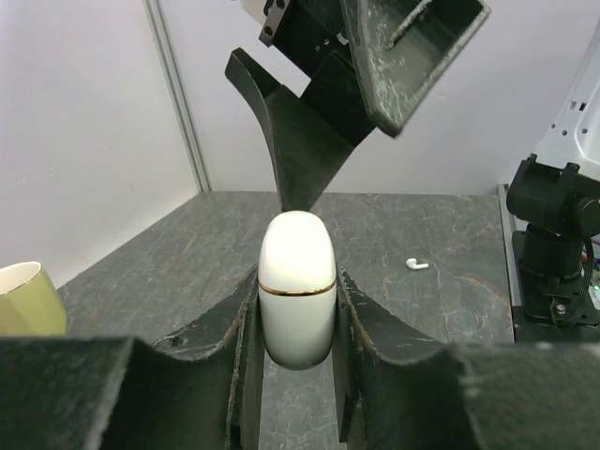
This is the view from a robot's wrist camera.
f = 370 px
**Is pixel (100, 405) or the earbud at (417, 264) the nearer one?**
pixel (100, 405)

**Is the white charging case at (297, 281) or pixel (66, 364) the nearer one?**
pixel (66, 364)

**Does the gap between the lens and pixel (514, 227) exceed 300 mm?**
Yes.

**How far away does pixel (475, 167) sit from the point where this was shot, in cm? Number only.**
73.8

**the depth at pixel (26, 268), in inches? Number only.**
18.9

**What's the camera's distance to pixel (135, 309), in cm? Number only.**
54.6

